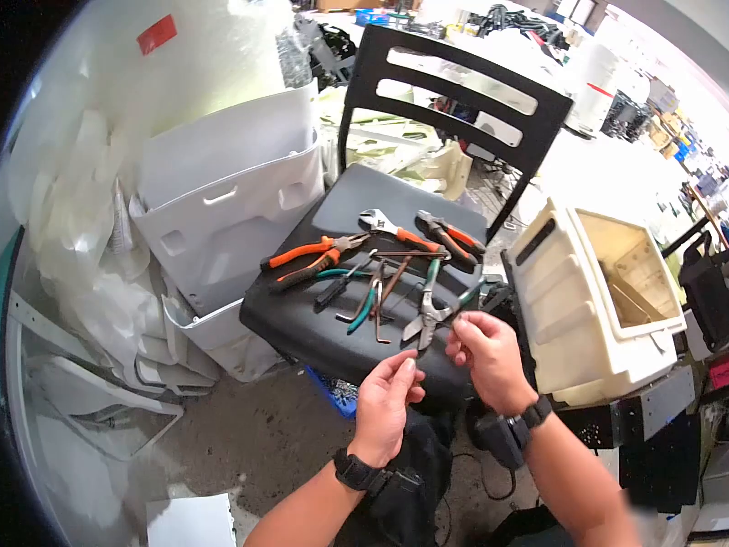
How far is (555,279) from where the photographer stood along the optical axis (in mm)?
418

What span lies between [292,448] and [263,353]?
0.31m

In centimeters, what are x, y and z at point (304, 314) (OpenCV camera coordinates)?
(-9.8, 6.4, 44.4)

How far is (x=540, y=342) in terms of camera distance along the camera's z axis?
0.45 metres

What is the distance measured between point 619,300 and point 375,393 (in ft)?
1.94

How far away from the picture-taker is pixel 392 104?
0.46m

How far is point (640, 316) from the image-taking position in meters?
0.38

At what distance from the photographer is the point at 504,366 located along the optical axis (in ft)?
0.85

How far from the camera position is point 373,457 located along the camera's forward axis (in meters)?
0.25

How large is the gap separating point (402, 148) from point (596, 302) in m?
0.70

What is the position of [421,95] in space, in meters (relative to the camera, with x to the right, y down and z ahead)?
(0.281, -1.014, 1.345)

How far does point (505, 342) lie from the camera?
0.28 metres

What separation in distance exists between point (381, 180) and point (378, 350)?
0.36 m

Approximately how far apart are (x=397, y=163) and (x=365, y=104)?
40.6 centimetres

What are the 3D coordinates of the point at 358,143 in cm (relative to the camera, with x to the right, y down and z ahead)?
(-3.3, -43.3, 87.6)

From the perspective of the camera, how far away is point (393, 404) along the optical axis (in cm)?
26.8

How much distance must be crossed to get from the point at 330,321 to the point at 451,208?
0.34 m

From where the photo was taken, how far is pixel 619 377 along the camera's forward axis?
10.64 inches
